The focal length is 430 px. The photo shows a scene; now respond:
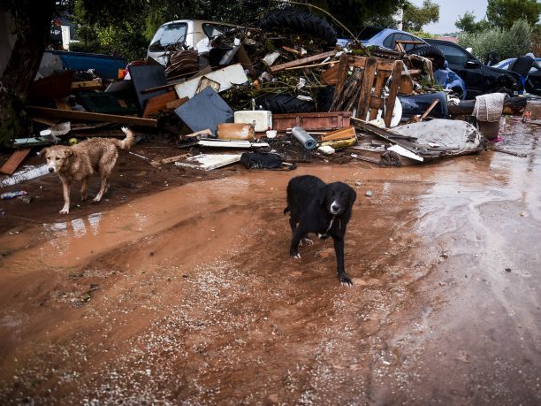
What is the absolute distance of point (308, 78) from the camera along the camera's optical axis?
10596mm

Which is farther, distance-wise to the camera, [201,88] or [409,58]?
[409,58]

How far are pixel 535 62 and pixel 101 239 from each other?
1862cm

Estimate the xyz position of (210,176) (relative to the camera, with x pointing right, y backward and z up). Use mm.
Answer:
(-996, -7247, 443)

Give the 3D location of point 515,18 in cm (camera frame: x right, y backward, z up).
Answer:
(2162, -3776, 1628)

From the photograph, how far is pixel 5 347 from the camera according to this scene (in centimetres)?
301

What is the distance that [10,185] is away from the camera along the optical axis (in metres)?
6.34

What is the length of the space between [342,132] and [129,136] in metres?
4.53

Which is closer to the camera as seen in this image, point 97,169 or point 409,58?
point 97,169

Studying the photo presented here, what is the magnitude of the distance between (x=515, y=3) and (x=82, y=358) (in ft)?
149

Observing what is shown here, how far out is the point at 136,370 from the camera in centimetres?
287

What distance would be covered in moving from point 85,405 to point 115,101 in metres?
8.38

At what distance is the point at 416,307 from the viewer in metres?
3.64

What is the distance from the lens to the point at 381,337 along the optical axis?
326 cm

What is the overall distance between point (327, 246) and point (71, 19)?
30.7 feet

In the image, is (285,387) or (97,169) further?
(97,169)

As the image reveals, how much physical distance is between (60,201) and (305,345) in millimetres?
4324

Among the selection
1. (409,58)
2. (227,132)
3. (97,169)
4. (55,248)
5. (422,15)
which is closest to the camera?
(55,248)

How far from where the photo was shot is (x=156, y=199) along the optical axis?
6135 mm

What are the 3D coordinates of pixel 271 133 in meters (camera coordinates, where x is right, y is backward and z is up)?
(0.03, -8.98, 1.45)

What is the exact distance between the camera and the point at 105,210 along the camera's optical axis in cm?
567

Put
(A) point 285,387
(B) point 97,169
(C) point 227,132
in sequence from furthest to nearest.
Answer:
(C) point 227,132, (B) point 97,169, (A) point 285,387

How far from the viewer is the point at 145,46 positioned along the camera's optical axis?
810 inches
